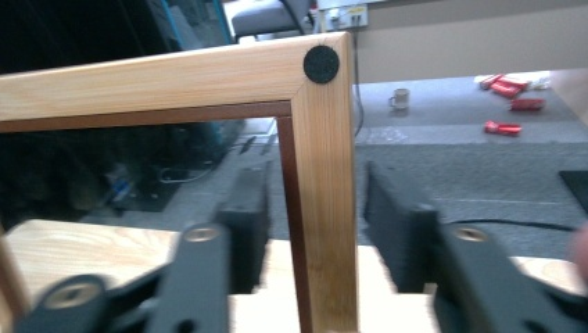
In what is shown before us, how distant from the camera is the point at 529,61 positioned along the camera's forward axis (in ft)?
4.03

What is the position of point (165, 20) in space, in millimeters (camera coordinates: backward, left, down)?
(-1224, 522, -597)

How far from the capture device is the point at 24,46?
1033 millimetres

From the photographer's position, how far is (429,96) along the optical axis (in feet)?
6.05

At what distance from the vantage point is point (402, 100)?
1778mm

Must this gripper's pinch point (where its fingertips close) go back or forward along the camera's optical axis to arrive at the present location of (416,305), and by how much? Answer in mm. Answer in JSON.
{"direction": "forward", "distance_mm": 182}

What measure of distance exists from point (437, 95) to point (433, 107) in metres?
0.15

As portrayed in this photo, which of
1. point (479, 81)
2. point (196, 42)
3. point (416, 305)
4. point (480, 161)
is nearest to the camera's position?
point (416, 305)

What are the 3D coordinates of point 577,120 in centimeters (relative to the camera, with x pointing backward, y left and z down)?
(-143.5, -136.0, -22.1)

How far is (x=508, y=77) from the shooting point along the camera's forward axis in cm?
174.8

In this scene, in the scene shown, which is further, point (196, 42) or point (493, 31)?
point (196, 42)

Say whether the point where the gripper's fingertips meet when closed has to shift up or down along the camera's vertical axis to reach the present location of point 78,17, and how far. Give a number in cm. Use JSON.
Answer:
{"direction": "up", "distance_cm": 55.0}

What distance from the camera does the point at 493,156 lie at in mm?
1352

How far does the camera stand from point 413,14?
1.19m

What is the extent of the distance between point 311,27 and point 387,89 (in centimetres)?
157.4

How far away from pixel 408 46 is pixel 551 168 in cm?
77.5

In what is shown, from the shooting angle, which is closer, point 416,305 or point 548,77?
point 416,305

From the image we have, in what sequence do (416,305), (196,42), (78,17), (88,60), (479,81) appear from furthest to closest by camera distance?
(479,81) > (196,42) > (88,60) > (78,17) > (416,305)

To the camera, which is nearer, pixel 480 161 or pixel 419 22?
pixel 419 22

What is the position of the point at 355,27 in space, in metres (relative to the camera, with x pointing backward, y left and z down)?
(-1.251, -0.259, -0.580)

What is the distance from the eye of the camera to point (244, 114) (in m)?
0.09

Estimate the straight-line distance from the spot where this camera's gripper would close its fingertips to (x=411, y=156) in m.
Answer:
1.46

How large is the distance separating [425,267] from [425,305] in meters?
0.26

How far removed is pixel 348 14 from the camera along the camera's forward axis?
1221mm

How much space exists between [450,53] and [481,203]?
0.63 metres

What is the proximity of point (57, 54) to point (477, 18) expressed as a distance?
1606 mm

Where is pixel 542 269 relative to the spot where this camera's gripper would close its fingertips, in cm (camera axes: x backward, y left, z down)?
(-18.4, -23.8, 9.6)
